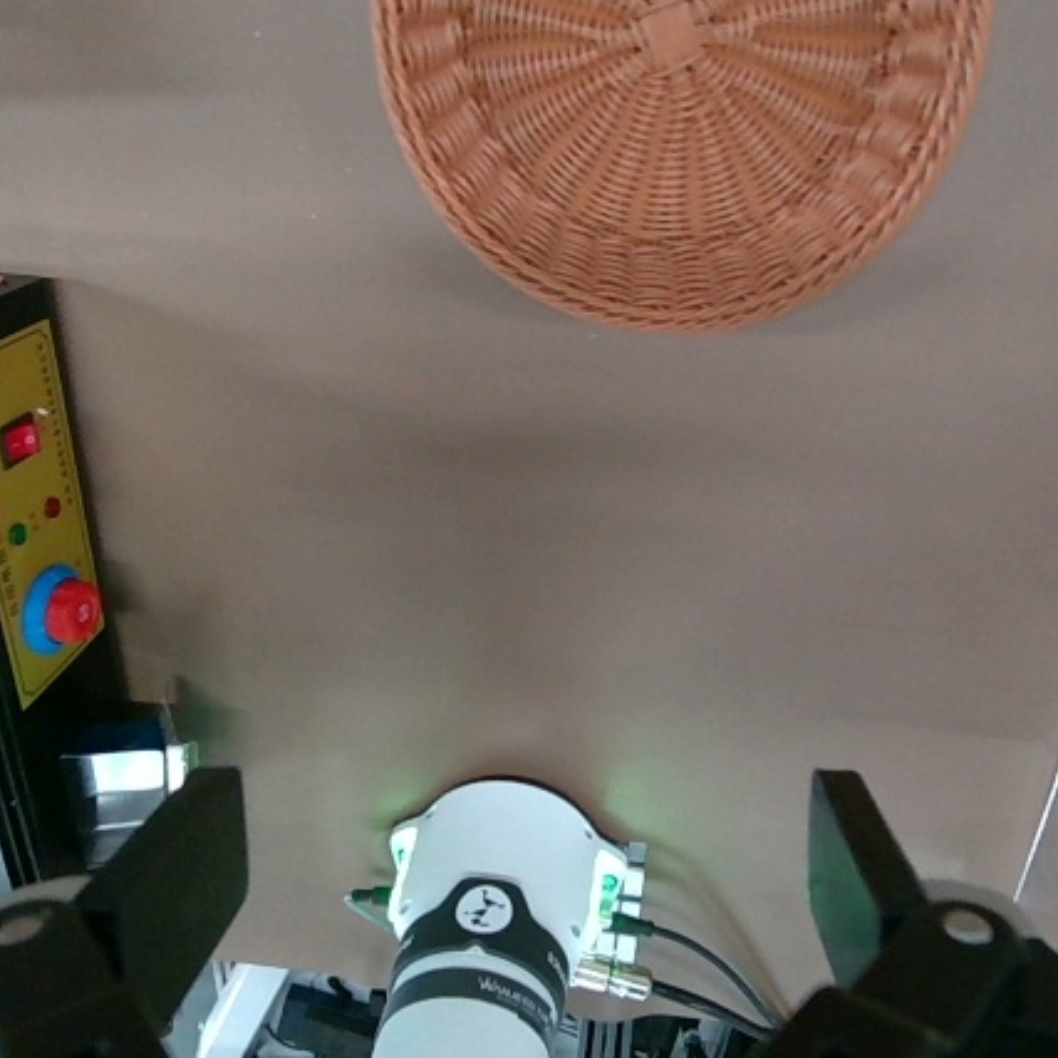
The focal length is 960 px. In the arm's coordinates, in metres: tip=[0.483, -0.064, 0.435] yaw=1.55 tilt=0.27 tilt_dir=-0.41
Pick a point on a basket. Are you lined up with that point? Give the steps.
Basket: at (680, 90)
Going straight down, the gripper lands at: (653, 280)
Gap right in the picture ≈ 0.012 m
Gap up in the picture ≈ 0.096 m
Picture right, in the arm's axes = (cos(yaw), sin(yaw)) = (cos(1.55), sin(1.55)) = (0.021, 1.000)
Picture up, in the arm's axes = (-sin(yaw), cos(yaw)) = (-1.000, 0.021)
Move = gap right × picture right + gap up × picture up = 0.012 × (0.021, 1.000) + 0.096 × (-1.000, 0.021) = (-0.096, 0.014) m
Target = tip + move = (0.483, -0.064) + (-0.096, 0.014) = (0.387, -0.050) m
Distance to move = √((-0.096)² + 0.014²) = 0.097 m
Lined up (within 0.02 m)? 0.097 ≥ 0.02, so no
